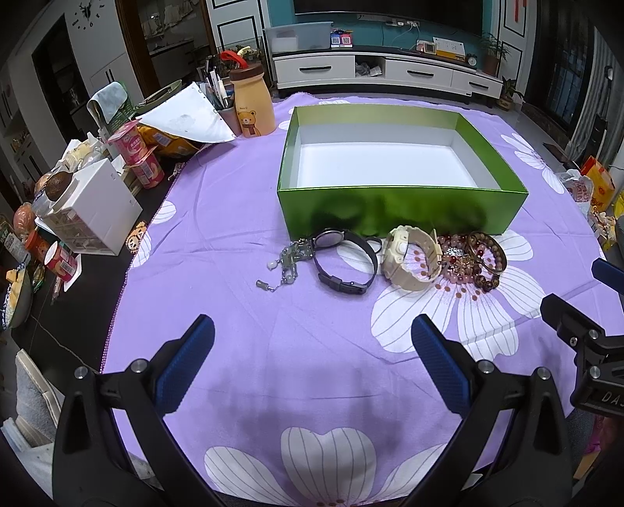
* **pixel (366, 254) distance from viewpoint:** 24.3 cm
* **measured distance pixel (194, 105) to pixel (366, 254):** 43.3 cm
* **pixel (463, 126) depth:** 29.7 cm
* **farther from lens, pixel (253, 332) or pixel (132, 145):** pixel (132, 145)
